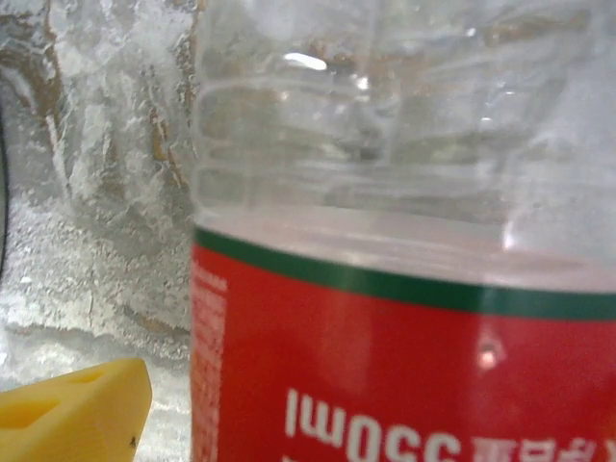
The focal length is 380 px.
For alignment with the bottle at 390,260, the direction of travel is right.
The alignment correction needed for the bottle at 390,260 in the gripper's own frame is 17 mm right and 29 mm up.
